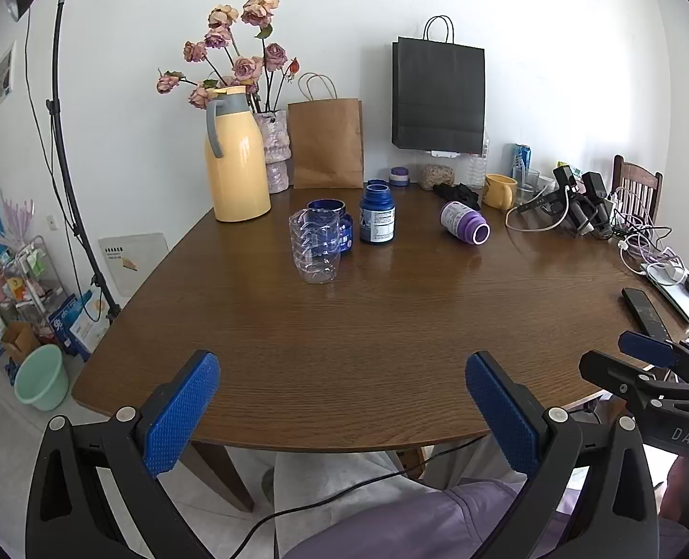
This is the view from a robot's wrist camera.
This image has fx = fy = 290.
(1) How far is point (433, 219) from me, looking through this camera? Reply in plain English.
Solution: Depth: 61.9 centimeters.
(2) How far does the camera sit from the squat blue jar near (339, 225)? Reply in plain English.
Solution: I'd estimate 41.8 centimeters.
(3) Do you have the purple cup in sight?
Solution: Yes
(4) If I'm looking through this camera, how far away is point (486, 402)? Reply in plain English.
Solution: Its depth is about 8.8 centimeters.
(5) Give the pixel coordinates of a wooden table.
Solution: (391, 327)
